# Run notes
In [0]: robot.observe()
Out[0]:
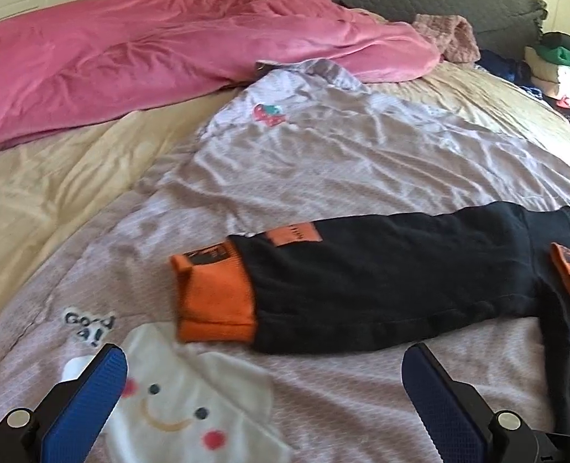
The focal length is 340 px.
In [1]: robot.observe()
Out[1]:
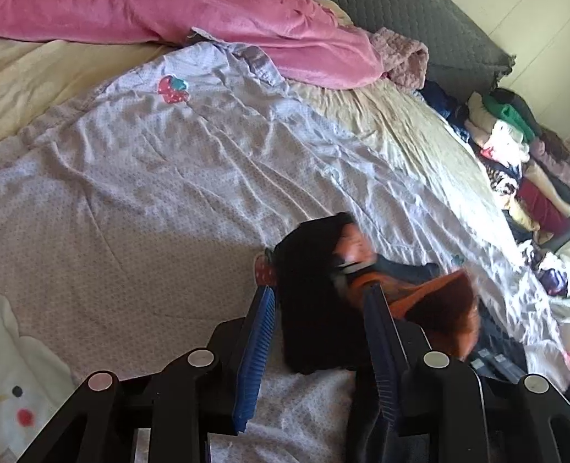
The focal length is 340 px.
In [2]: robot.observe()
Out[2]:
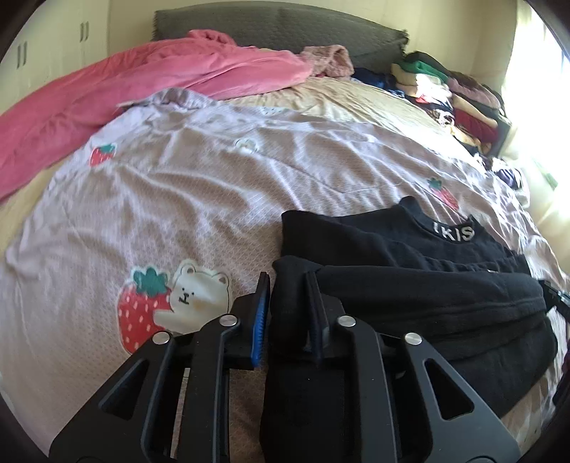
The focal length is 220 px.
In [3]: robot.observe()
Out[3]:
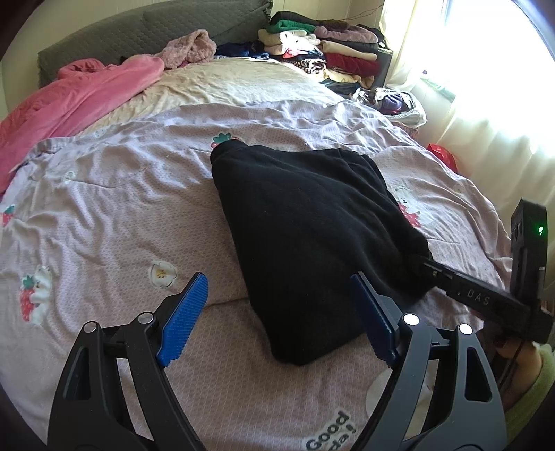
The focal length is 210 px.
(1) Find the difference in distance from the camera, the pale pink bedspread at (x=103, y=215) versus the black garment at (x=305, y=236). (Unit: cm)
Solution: 5.8
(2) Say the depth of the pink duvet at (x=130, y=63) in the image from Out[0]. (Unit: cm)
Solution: 53.6
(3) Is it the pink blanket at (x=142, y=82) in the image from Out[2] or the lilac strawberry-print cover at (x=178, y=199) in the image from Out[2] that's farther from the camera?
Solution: pink blanket
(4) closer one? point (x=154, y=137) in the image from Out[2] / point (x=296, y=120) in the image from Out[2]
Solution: point (x=154, y=137) in the image from Out[2]
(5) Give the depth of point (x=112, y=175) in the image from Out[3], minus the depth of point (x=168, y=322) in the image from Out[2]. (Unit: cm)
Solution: 13.2
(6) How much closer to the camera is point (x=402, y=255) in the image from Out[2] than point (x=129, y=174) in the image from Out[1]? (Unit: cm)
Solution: 14.7
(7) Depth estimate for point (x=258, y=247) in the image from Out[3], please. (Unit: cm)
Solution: 16.1
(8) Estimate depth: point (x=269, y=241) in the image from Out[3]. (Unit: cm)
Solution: 16.0
